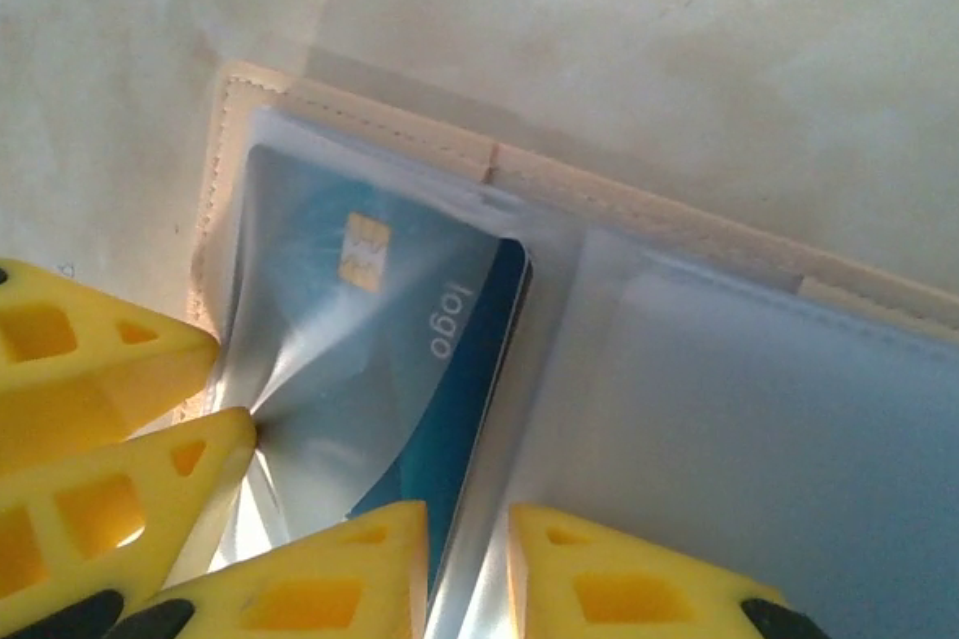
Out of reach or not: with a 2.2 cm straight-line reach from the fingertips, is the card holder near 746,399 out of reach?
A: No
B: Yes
B: Yes

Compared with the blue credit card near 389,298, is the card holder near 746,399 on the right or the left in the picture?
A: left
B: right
B: right

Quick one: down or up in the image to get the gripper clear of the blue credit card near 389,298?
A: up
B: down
B: down

